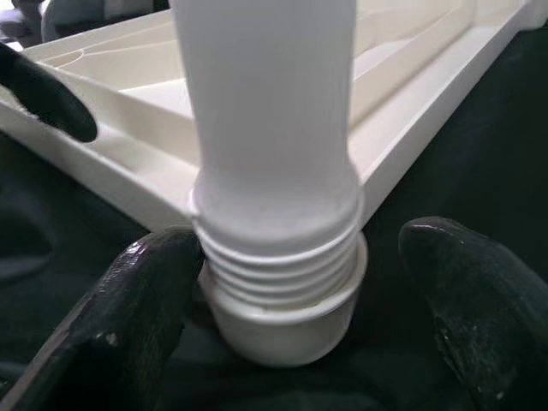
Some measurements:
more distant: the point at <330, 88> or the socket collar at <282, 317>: The socket collar at <282, 317>
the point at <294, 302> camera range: 8 cm
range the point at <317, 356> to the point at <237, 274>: 4 cm
